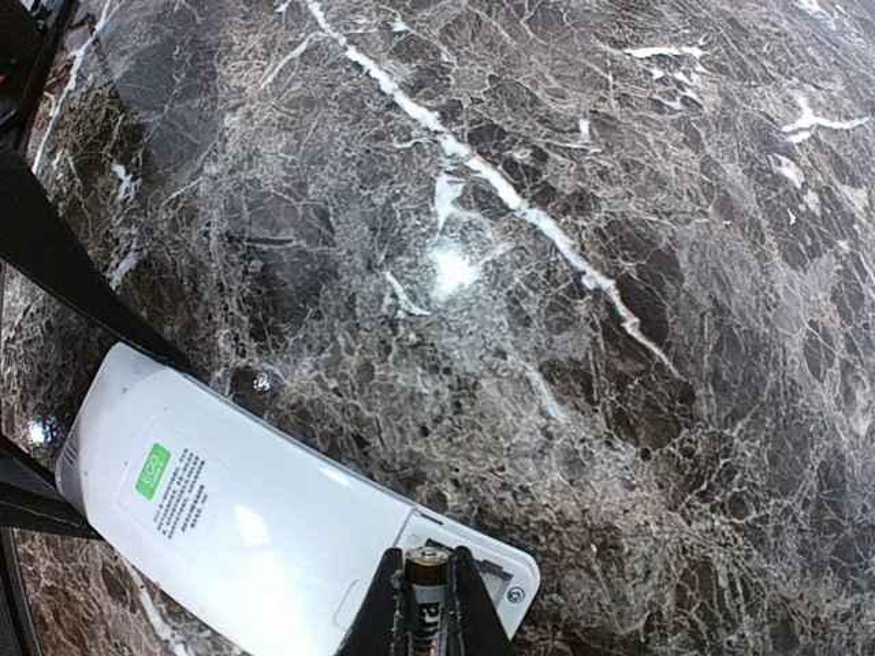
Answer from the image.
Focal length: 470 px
[INFO] TCP correction for the battery: Right 0 mm and up 10 mm
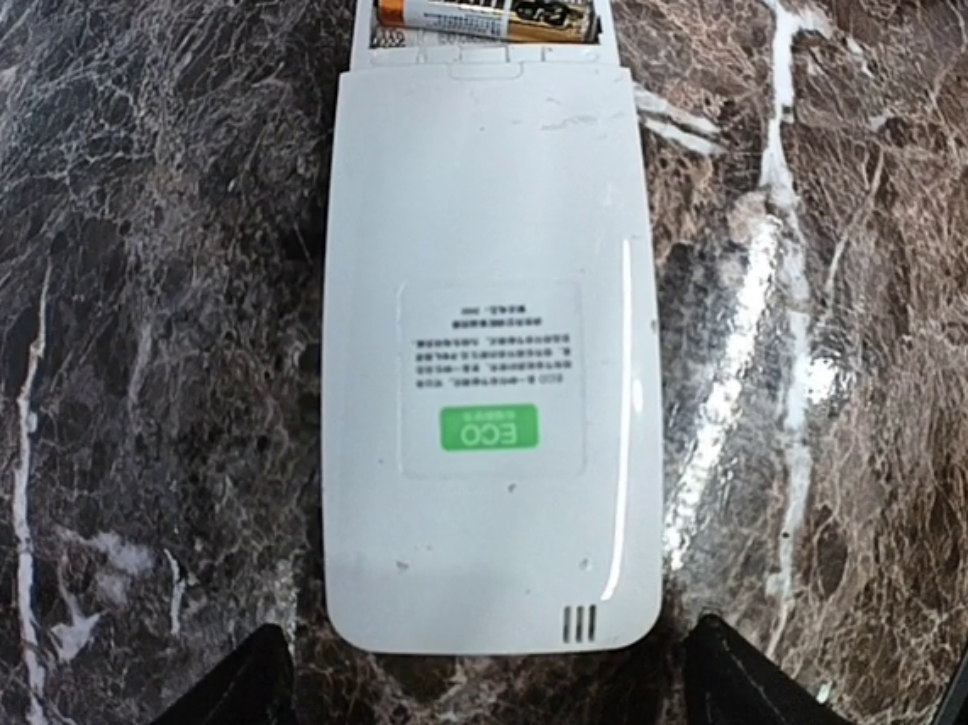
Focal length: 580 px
[INFO] TCP correction for the green tag: Left 1 mm and up 40 mm
